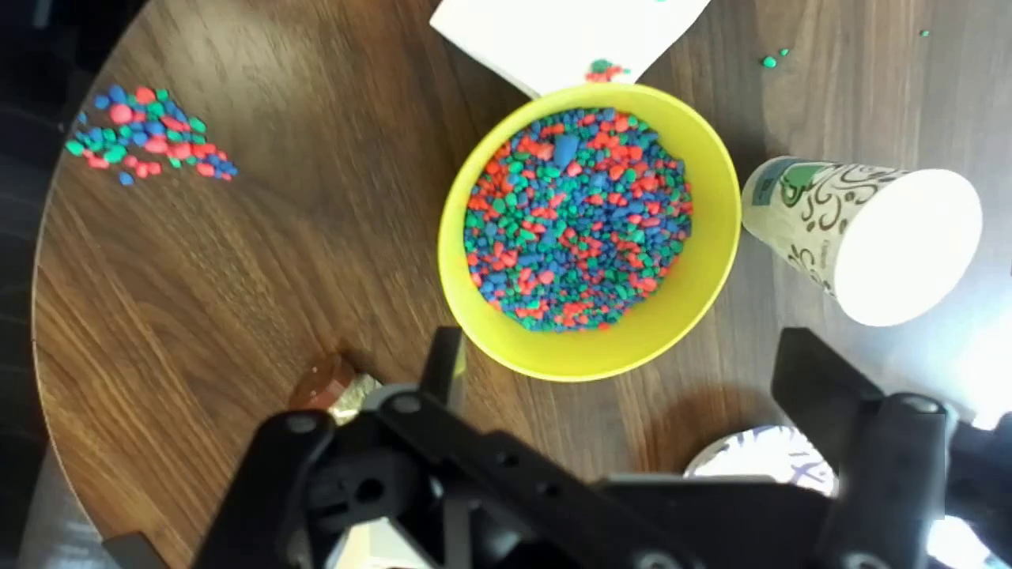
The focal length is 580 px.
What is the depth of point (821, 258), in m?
0.320
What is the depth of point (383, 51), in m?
0.320
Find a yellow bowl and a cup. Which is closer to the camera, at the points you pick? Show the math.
Yellow bowl: at (571, 356), depth ≈ 36.5 cm
Cup: at (873, 226), depth ≈ 30.3 cm
Comparison: 30.3 < 36.5
Closer: cup
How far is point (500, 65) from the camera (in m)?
0.332
